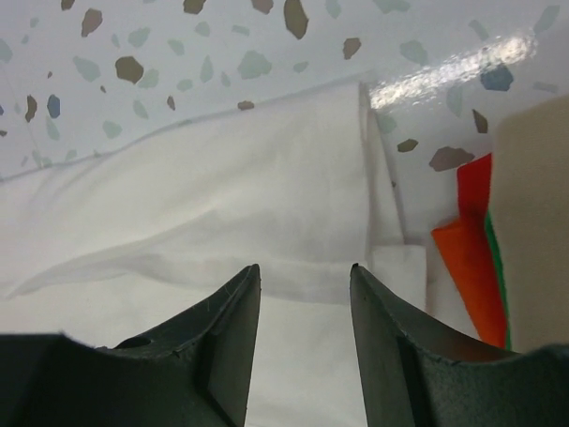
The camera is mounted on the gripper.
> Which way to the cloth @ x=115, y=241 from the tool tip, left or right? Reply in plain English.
To grasp the cloth @ x=115, y=241, the jaws have to slide left.
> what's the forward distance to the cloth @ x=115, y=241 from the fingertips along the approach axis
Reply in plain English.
Along where the gripper points, the separation between its tips and the cloth @ x=115, y=241 is 8.3 centimeters.
